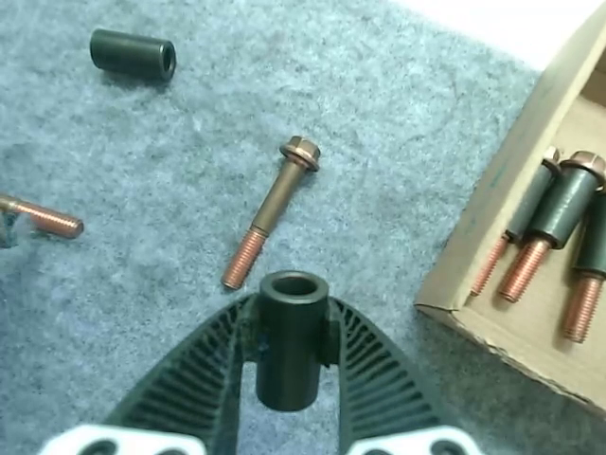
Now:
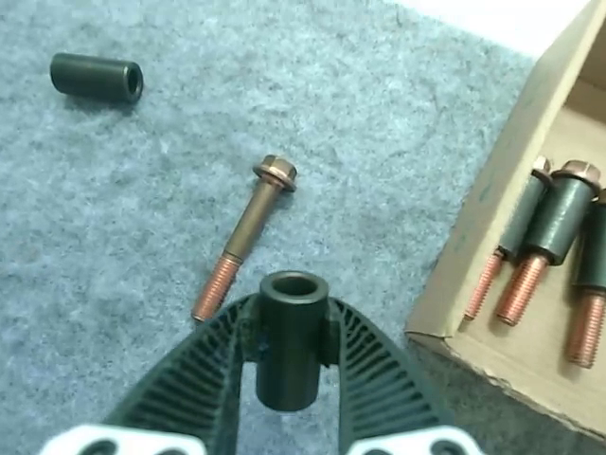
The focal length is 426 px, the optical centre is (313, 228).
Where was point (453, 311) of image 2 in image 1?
[460, 287]
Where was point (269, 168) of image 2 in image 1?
[295, 149]
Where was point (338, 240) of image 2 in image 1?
[356, 218]
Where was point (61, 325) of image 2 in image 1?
[103, 286]
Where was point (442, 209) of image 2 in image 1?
[455, 193]
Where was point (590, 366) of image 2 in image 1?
[582, 341]
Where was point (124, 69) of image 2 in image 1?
[160, 48]
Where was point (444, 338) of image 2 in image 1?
[451, 311]
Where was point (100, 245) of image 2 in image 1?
[138, 215]
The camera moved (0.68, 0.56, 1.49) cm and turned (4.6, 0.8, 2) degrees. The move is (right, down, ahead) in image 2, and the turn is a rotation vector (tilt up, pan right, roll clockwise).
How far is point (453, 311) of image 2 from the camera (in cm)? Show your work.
Same point in image 1: (460, 287)
Lens distortion: small
With the camera's turn undone = (460, 287) rotated by (-4.6, -0.8, -2) degrees = (458, 317)
Shift in y = 317 - 311 = 6 px, too small to triangulate
Depth by eye ~ 13.2 cm
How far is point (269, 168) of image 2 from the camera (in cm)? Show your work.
Same point in image 1: (295, 149)
Lens distortion: small
With the camera's turn undone = (295, 149) rotated by (-4.6, -0.8, -2) degrees = (287, 185)
Shift in x = 287 - 269 = 18 px
Pixels from centre = 287 - 313 = -26 px
Depth = (focal length * move right - pixels from centre * move ahead) / shift = (426 * 0.68 - (-26) * 1.49) / 18 = (289.68 - (-38.74)) / 18 = 328.42 / 18 = 18.2 cm
